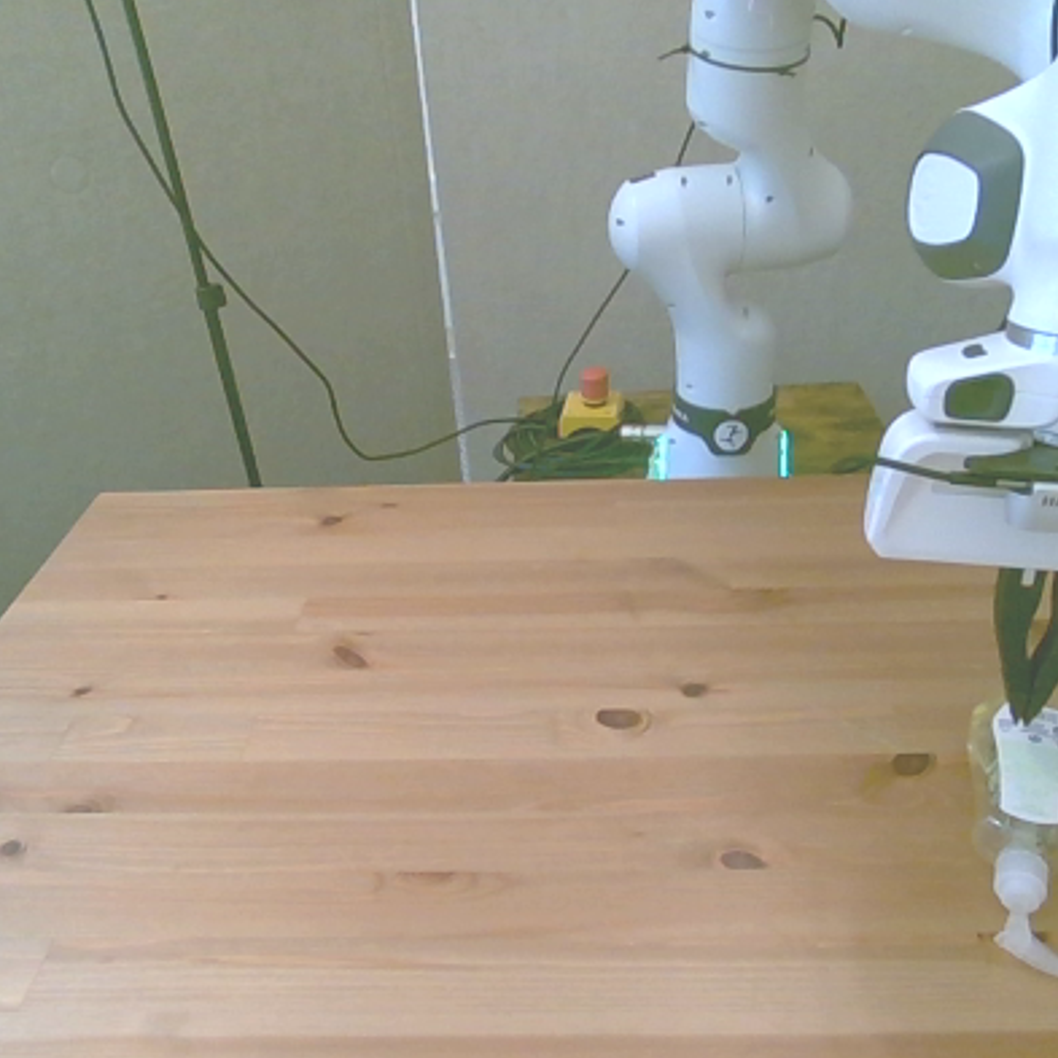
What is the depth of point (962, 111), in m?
0.551
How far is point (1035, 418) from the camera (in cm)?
50.4
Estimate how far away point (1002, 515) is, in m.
0.545
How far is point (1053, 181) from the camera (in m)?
0.481
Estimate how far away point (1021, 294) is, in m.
0.516
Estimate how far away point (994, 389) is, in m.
0.506
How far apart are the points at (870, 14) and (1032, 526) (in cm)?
35.2
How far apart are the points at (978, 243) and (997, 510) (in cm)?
13.3
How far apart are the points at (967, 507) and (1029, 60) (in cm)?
30.4
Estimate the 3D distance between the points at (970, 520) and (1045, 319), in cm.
10.7
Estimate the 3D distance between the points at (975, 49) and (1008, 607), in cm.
36.2
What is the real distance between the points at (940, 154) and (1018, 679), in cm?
28.1
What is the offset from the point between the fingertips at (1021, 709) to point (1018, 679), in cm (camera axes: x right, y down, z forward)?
-0.9, -1.9, -1.8
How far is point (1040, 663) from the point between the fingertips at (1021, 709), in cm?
3.6
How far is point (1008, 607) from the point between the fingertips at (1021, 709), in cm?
7.2
